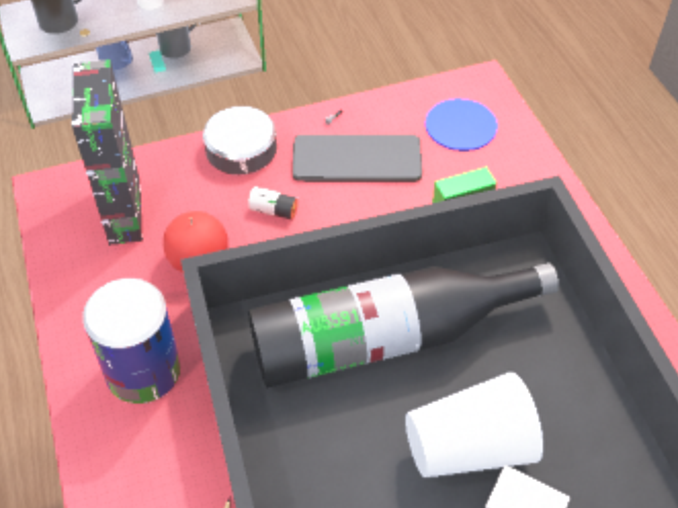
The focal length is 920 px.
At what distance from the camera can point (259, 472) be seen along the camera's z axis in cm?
83.6

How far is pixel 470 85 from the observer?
1.16 metres

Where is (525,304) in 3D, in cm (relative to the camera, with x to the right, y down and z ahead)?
(19.1, 5.1, 94.9)

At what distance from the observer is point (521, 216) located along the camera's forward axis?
0.97 meters

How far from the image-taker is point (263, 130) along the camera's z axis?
1.06 metres

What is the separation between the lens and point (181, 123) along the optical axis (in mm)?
2006

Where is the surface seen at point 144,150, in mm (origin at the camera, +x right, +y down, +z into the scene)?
(-232, -124, 1087)

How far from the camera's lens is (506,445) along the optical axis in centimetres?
78.7

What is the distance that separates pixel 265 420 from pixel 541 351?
0.920ft

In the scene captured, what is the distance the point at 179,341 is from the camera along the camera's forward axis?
925 millimetres

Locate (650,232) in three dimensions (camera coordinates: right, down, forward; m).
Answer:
(0.610, -0.043, 1.820)

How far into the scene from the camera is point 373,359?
2.865ft

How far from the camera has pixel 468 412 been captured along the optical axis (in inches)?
31.15
